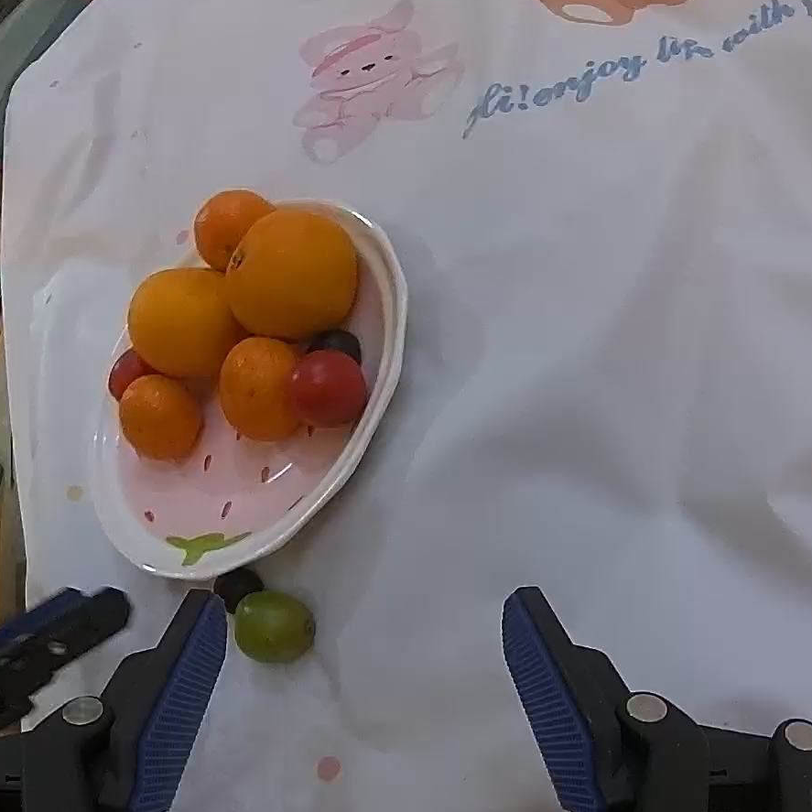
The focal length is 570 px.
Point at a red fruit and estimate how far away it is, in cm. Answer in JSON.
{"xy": [328, 386], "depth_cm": 21.2}
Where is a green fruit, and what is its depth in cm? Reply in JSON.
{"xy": [272, 625], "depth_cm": 20.6}
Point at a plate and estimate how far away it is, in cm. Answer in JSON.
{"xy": [195, 518], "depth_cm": 26.2}
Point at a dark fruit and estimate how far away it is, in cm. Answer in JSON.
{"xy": [332, 341], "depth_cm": 23.7}
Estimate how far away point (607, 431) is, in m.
0.17
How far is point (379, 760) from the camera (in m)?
0.18
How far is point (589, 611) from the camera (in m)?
0.16
